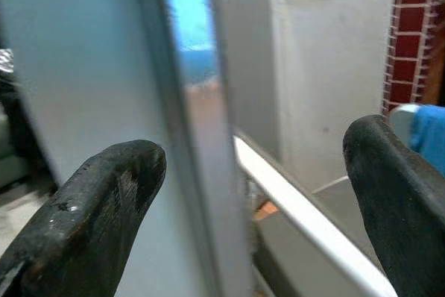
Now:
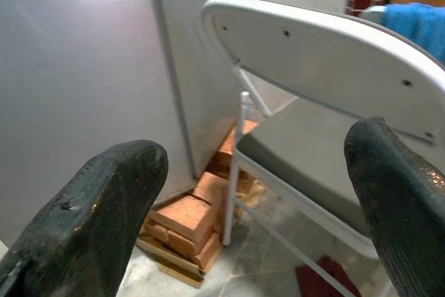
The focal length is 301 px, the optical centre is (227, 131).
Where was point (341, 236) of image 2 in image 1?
out of view
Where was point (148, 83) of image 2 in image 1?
hidden
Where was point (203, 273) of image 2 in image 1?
out of view
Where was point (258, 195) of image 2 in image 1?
hidden
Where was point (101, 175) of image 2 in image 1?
on the gripper
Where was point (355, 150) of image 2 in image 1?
on the gripper
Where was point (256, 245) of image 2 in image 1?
out of view
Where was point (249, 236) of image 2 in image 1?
out of view
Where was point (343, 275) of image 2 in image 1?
out of view
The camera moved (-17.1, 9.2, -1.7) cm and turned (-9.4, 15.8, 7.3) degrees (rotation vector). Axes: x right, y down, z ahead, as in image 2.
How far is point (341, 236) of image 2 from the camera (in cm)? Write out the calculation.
Same point in image 1: out of view, so can't triangulate
Estimated depth ≈ 49.7 cm
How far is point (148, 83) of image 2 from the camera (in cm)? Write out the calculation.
Same point in image 1: hidden, so can't triangulate
Estimated depth ≈ 61.5 cm
